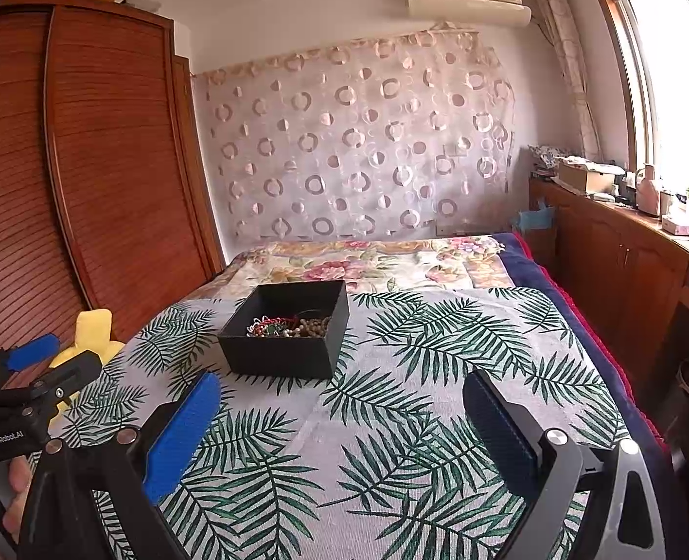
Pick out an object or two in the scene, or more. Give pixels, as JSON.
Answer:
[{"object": "wooden cabinet", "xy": [620, 263]}]

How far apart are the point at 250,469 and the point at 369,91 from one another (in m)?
2.166

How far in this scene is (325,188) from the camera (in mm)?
2129

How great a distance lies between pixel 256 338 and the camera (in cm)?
29.8

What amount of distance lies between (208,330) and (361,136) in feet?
6.168

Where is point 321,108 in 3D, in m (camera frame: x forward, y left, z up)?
(1.873, 0.159, 1.220)

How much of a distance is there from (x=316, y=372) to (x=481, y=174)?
2050mm

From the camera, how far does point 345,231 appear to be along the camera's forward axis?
7.408 ft

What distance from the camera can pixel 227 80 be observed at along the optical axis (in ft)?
5.984

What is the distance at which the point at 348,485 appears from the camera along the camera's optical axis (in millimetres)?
192

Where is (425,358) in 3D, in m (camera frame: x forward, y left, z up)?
(0.315, -0.089, -0.086)

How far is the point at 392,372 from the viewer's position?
304 millimetres

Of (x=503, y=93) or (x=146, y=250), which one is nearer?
(x=146, y=250)

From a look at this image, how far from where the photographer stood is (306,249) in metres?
1.547

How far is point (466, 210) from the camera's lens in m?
2.014

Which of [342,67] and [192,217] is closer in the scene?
[192,217]

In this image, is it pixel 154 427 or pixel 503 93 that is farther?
pixel 503 93

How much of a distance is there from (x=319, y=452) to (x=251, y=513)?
8.1 cm
